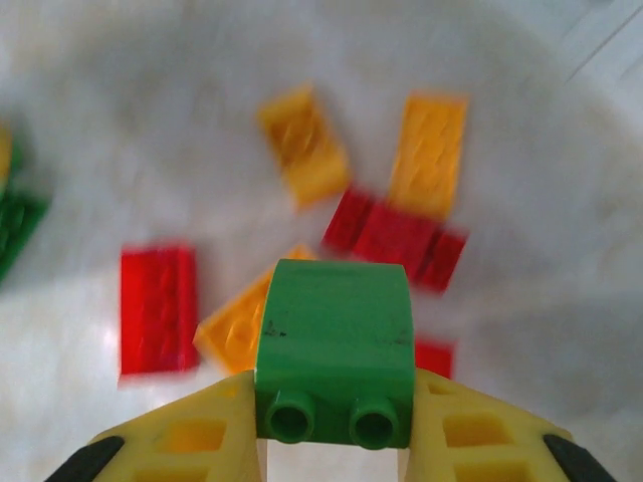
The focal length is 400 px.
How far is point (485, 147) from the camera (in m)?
0.216
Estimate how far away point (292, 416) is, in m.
0.080
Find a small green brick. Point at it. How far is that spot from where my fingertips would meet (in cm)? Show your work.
Where the fingertips would meet: at (324, 394), depth ≈ 9.3 cm
Small green brick: at (336, 374), depth ≈ 7.7 cm
Forward = object depth - fingertip depth = 7.7 - 9.3 = -1.6 cm
Right of the fingertips ≈ 0.2 cm
Down from the fingertips ≈ -1.0 cm
Straight-line distance = √(forward² + right² + down²) = √((-1.6)² + 0.2² + (-1.0)²) = 1.9 cm
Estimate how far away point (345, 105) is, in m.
0.224
